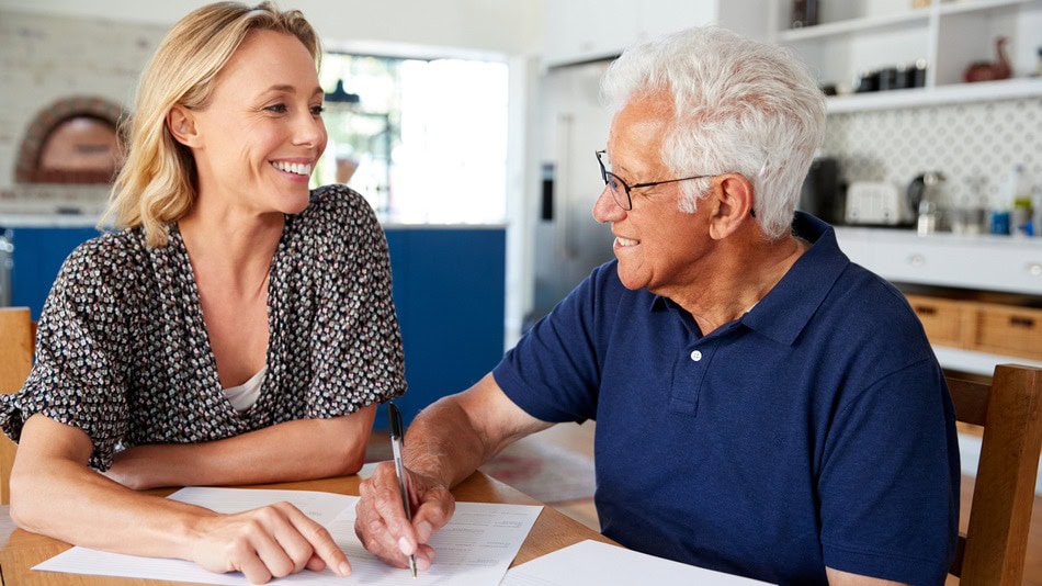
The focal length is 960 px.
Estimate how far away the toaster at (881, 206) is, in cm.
473.4
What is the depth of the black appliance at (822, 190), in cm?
501.6
